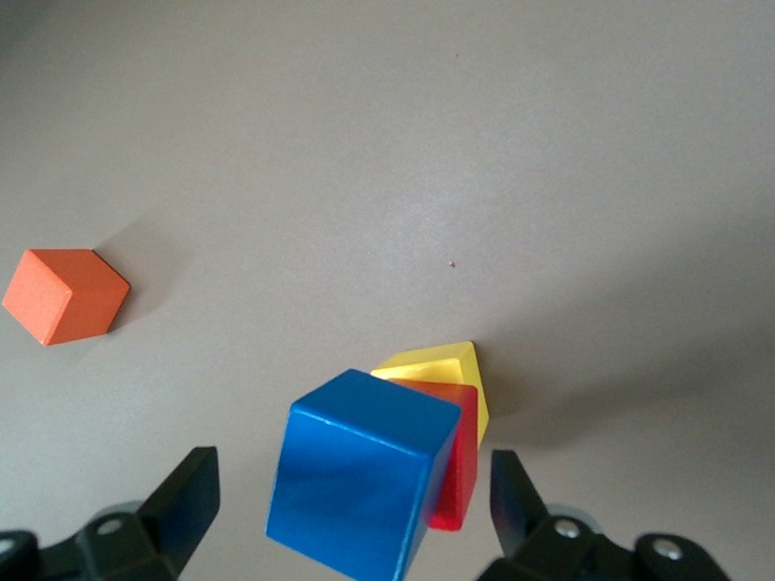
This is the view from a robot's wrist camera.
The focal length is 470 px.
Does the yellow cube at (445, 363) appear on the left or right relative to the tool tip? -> In this image, the yellow cube at (445, 363) sits on the gripper's right.
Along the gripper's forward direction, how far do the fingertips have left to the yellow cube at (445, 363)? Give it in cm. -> The gripper's remaining advance to be level with the yellow cube at (445, 363) is 7.3 cm.
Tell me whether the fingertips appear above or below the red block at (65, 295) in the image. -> The fingertips appear below the red block at (65, 295) in the image.
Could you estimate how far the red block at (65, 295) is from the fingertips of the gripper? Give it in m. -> The straight-line distance between the gripper tips and the red block at (65, 295) is 0.267 m.
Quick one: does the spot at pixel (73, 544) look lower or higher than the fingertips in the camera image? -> In the camera image, the spot at pixel (73, 544) appears lower than the fingertips.
